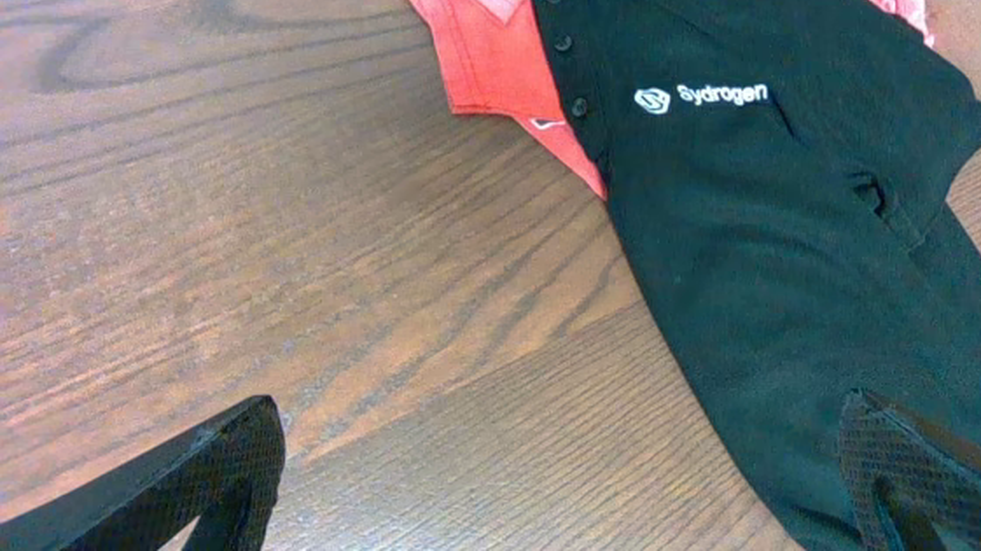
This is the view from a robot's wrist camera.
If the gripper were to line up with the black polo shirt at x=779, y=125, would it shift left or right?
right
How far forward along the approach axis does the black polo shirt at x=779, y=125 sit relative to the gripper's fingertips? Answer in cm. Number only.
28.1
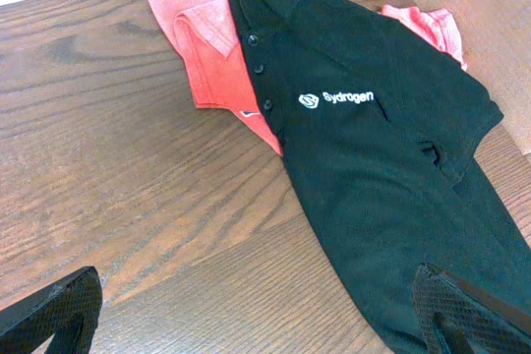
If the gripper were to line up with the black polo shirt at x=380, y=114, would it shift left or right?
right
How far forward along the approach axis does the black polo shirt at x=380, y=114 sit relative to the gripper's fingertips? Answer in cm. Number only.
28.2
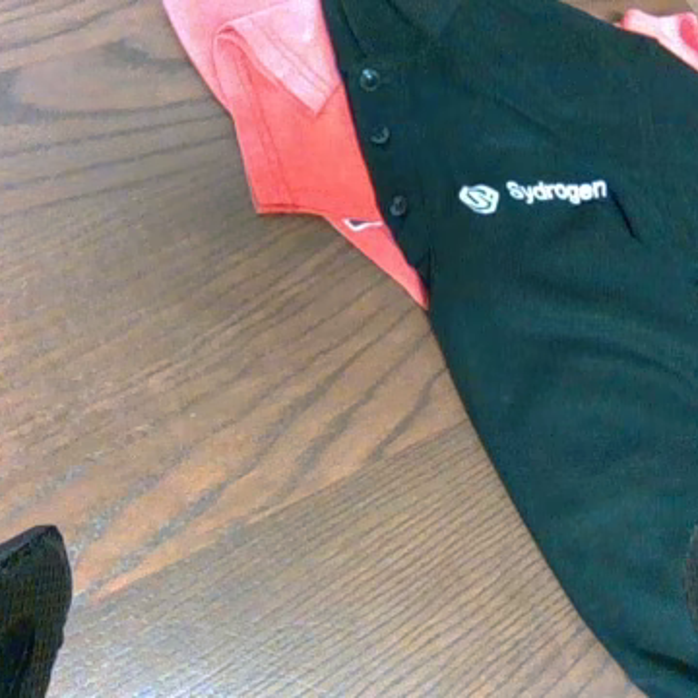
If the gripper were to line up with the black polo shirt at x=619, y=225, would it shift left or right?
right
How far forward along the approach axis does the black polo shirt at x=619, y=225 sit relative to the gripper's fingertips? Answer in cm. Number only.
28.1
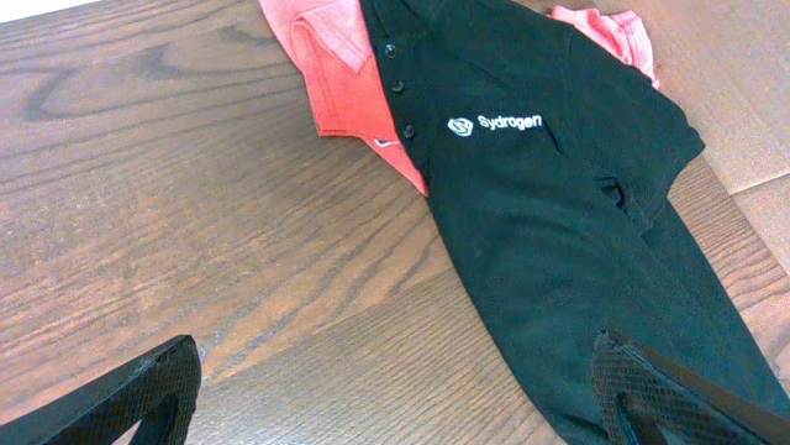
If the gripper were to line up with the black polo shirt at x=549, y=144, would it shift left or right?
right
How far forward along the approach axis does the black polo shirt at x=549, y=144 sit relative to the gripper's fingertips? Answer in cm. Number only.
28.1
